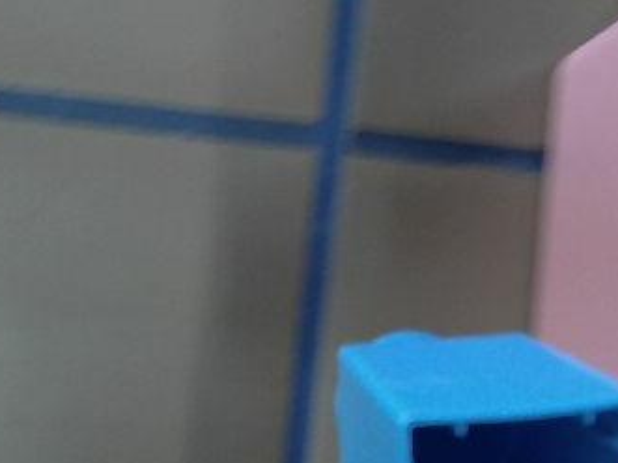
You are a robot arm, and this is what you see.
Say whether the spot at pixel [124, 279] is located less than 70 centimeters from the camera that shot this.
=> yes
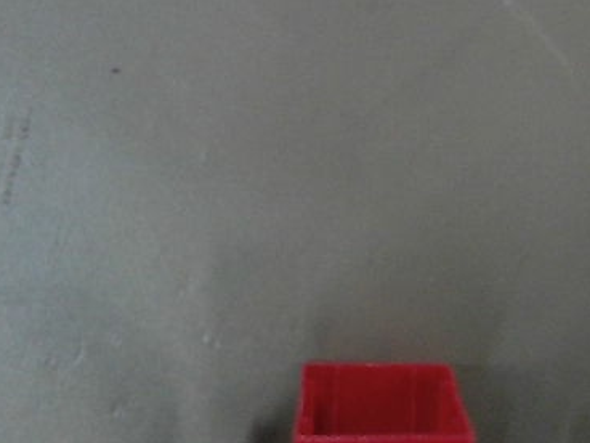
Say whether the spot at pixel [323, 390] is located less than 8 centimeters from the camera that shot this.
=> no
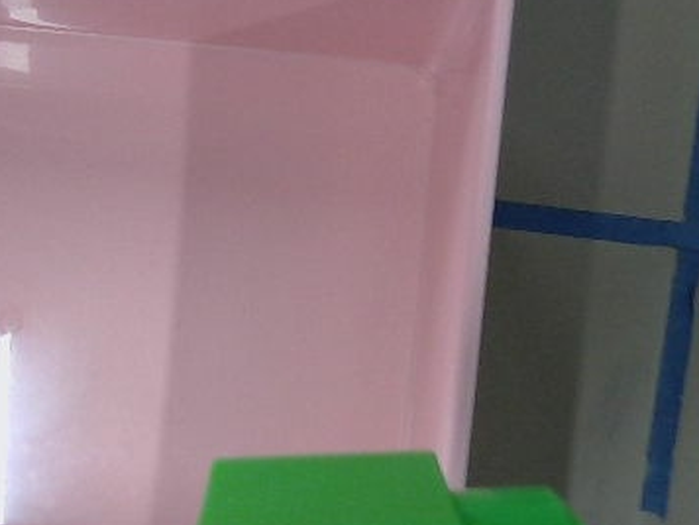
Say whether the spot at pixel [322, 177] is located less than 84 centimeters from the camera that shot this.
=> yes
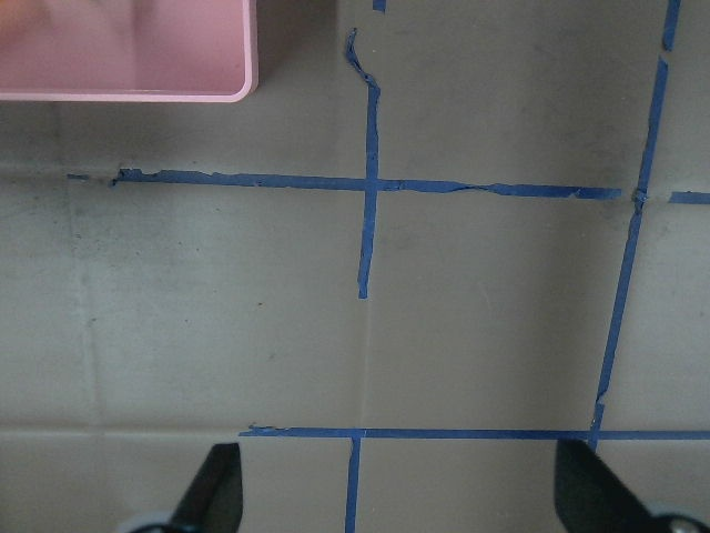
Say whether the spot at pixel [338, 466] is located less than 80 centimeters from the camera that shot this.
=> yes
